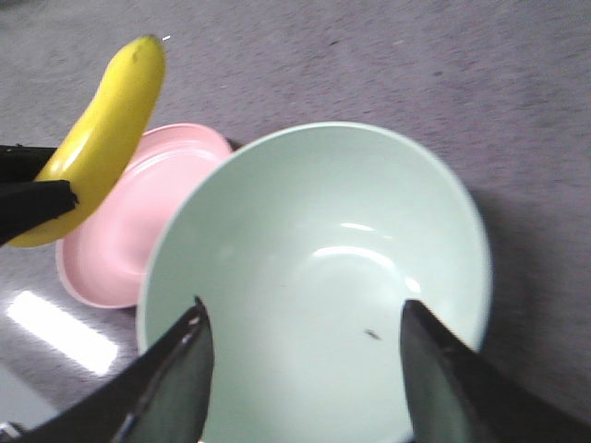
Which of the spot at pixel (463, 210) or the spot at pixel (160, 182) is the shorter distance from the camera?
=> spot at pixel (463, 210)
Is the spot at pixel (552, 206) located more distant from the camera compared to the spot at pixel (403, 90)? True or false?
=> false
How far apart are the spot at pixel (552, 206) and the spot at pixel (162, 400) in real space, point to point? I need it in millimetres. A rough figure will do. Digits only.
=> 298
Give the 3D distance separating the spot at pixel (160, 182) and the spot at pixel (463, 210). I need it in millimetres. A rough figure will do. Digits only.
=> 330
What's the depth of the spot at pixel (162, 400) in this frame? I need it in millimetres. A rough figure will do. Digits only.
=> 81
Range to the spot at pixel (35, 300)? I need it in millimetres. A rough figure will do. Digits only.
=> 455
